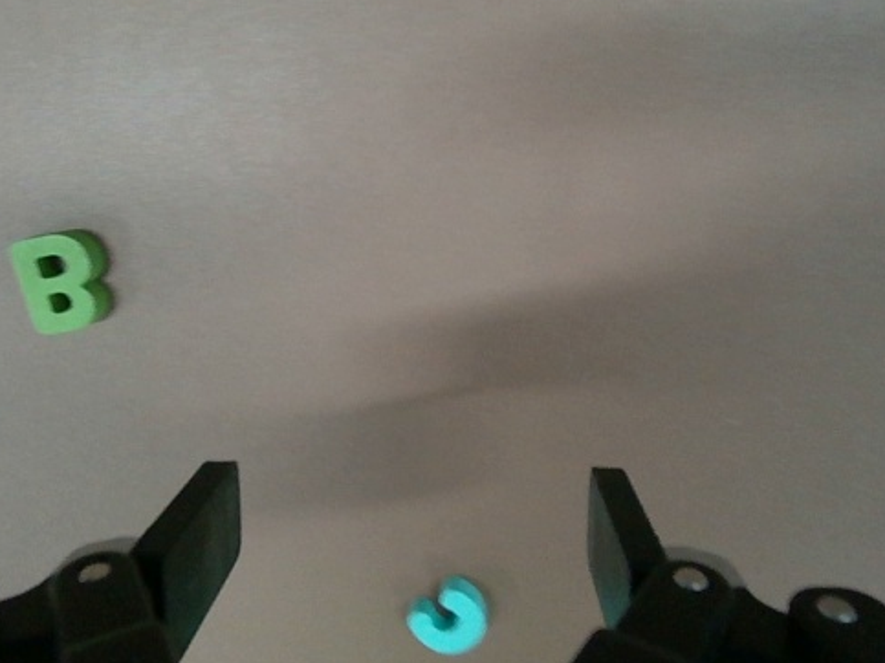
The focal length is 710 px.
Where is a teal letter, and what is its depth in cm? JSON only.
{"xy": [449, 618], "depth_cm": 24.8}
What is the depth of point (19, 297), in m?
0.231
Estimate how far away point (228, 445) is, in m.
0.240
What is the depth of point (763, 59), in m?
0.201
